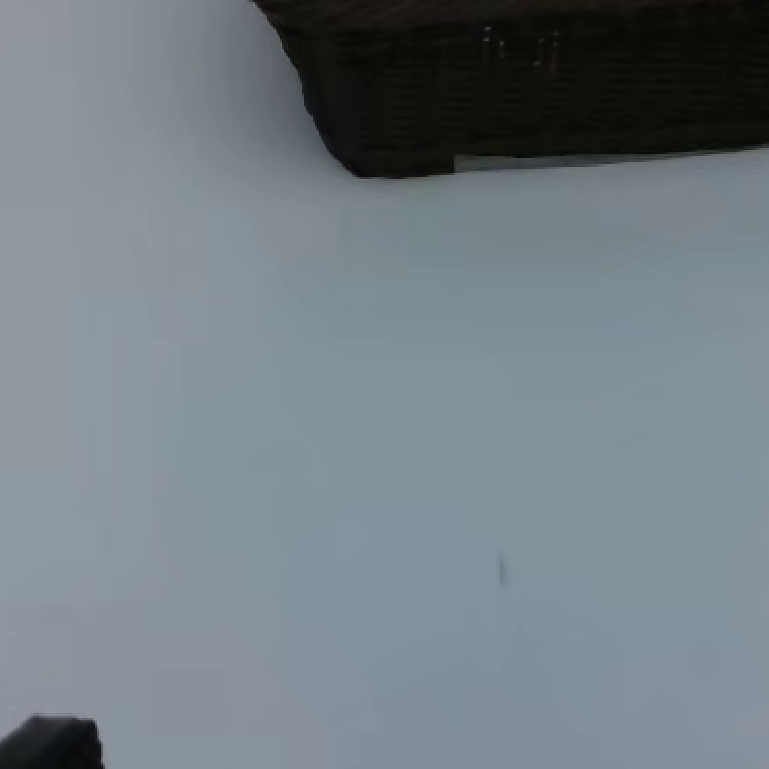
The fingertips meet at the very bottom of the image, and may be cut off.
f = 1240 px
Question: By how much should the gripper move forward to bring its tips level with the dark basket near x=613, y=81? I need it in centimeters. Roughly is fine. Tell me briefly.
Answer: 38 cm ahead.

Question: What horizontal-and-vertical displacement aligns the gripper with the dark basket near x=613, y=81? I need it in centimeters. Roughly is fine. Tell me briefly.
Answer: Approximately 5 cm to the right and 2 cm up.

